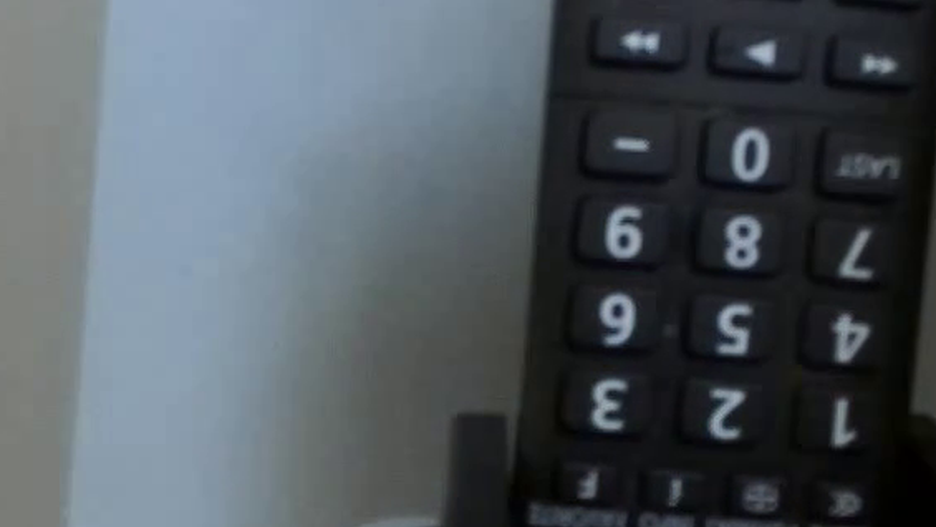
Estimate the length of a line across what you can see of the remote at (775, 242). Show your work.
Physical span ≈ 4.9 cm
Endpoints: (537, 221), (923, 256)
Apparent span = √((923 − 537)² + (256 − 221)²) = 388 px
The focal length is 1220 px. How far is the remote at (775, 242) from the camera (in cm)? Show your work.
Distance = focal length × physical span ÷ apparent span = 1220 × 4.9 ÷ 388 = 15.4 cm
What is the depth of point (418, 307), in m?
0.229
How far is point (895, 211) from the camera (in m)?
0.152
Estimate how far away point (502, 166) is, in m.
0.227
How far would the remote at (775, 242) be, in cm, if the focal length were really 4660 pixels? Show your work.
Distance = focal length × physical span ÷ apparent span = 4660 × 4.9 ÷ 388 = 58.9 cm
